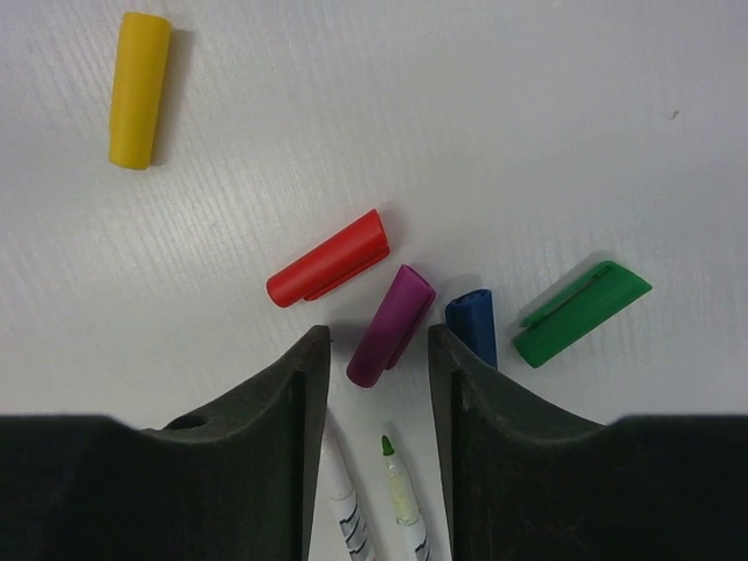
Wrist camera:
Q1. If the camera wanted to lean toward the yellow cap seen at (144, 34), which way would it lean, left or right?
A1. left

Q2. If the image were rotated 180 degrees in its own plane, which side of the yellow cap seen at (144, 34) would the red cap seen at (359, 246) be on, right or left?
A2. left

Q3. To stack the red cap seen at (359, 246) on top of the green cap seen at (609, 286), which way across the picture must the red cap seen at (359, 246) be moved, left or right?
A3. right

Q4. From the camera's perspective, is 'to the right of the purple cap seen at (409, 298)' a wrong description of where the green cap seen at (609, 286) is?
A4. no

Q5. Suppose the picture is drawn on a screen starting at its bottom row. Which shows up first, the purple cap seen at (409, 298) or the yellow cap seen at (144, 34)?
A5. the purple cap

